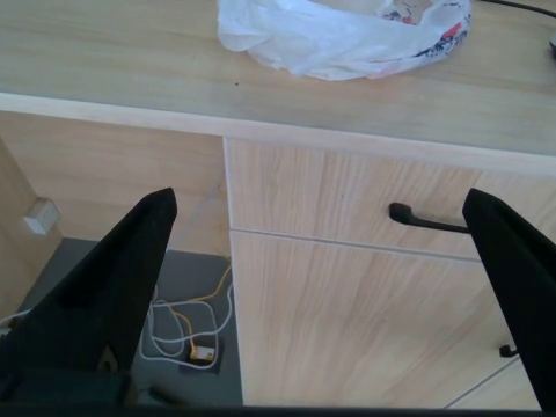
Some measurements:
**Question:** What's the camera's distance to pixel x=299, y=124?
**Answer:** 0.33 m

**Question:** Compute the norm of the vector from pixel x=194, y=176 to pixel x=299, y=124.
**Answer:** 0.80 m

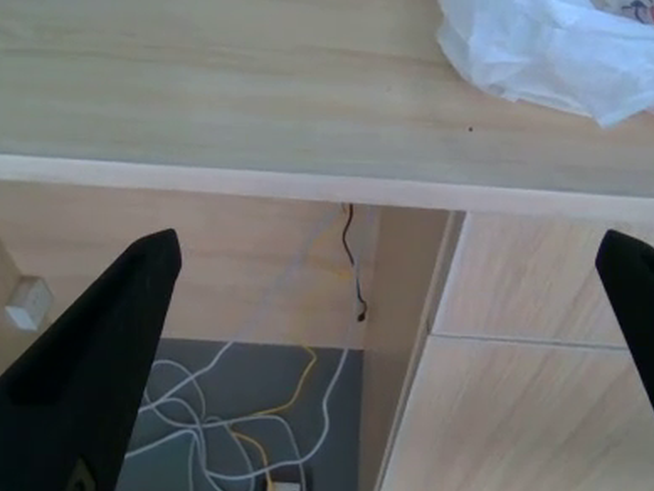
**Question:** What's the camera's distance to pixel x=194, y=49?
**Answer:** 0.41 m

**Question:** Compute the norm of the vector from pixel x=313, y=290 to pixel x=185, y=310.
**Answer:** 0.30 m

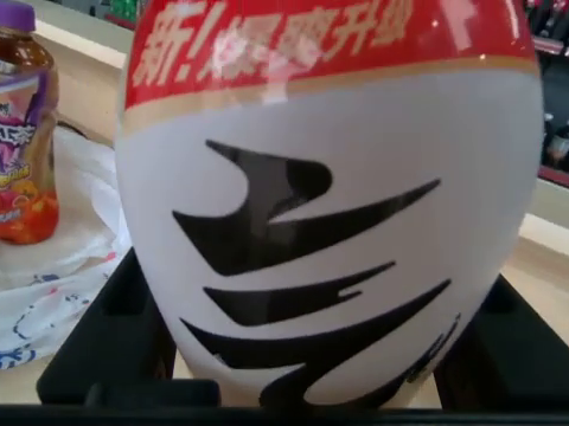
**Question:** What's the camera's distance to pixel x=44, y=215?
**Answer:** 0.36 m

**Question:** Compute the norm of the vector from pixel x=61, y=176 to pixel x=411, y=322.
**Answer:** 0.42 m

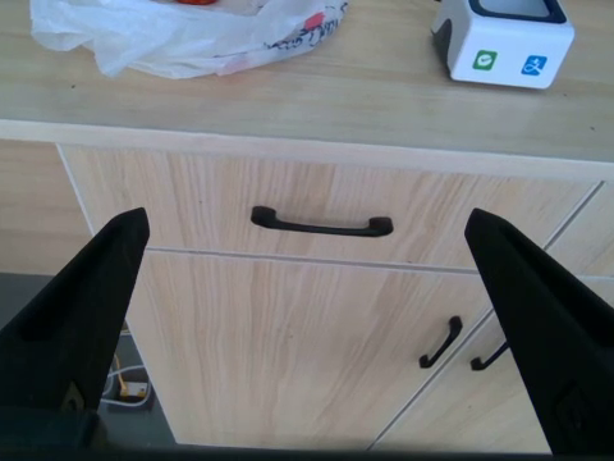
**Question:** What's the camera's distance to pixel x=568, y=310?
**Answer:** 0.09 m

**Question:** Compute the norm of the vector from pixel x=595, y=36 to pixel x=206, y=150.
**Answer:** 0.51 m

